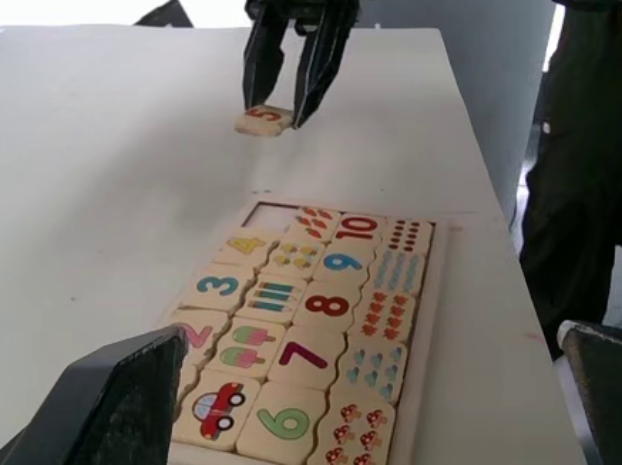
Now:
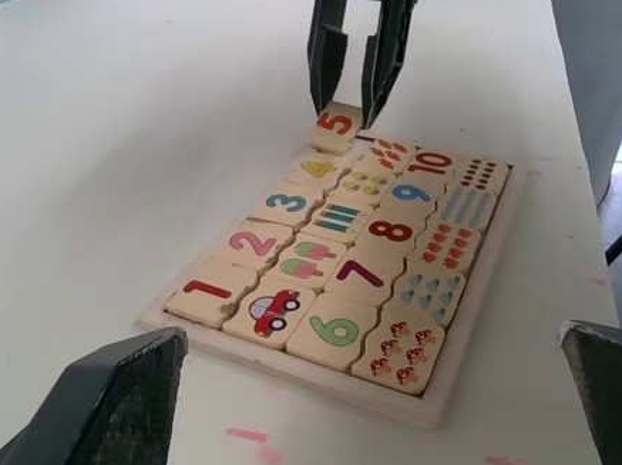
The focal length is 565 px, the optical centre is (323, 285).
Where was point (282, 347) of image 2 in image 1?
[232, 449]
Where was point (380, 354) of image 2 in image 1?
[334, 443]
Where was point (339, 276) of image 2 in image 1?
[281, 361]
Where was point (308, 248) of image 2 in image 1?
[246, 333]
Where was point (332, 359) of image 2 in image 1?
[285, 455]
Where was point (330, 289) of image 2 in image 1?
[274, 376]
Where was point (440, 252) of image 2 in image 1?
[379, 323]
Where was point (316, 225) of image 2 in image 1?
[251, 307]
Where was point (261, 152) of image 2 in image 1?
[185, 231]
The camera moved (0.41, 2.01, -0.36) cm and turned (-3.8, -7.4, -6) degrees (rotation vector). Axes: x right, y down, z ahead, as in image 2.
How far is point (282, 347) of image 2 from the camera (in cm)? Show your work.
In image 1: (232, 449)
Lens distortion: small
Without the rotation = (232, 449) rotated by (3.8, 7.4, 6) degrees = (292, 401)
Shift in y = 401 − 347 = 54 px
Pixels from centre = 401 − 285 = 116 px
Depth = (focal length × move down − pixels from centre × move ahead) / shift = (565 × 2.01 − 116 × (-0.36)) / 54 = (1135.65 − (-41.76)) / 54 = 1177.41 / 54 = 21.8 cm
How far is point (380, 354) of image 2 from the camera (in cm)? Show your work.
In image 1: (334, 443)
Lens distortion: small
Without the rotation = (334, 443) rotated by (3.8, 7.4, 6) degrees = (392, 409)
Shift in y = 409 − 354 = 55 px
Pixels from centre = 409 − 285 = 124 px
Depth = (focal length × move down − pixels from centre × move ahead) / shift = (565 × 2.01 − 124 × (-0.36)) / 55 = (1135.65 − (-44.64)) / 55 = 1180.29 / 55 = 21.5 cm
